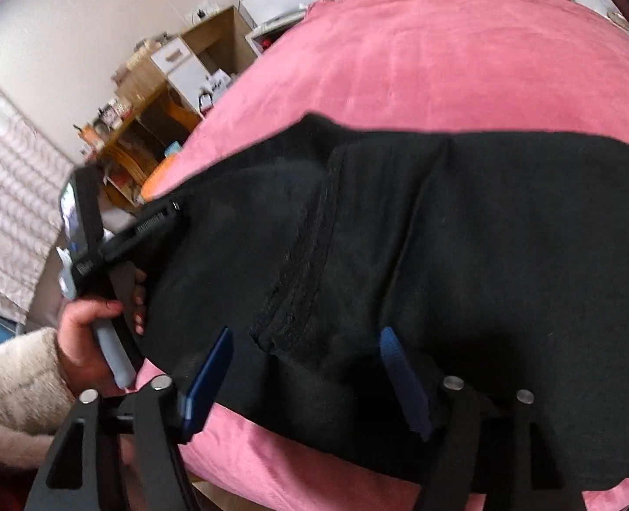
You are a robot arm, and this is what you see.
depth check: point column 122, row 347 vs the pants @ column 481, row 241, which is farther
Point column 122, row 347 is further.
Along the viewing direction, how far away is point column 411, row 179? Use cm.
Maybe 14.0 cm.
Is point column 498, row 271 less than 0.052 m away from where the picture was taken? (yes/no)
no
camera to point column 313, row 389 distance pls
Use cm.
11.8 cm.
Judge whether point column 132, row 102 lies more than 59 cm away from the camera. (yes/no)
yes
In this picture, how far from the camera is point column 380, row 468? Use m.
Close to 0.088 m.
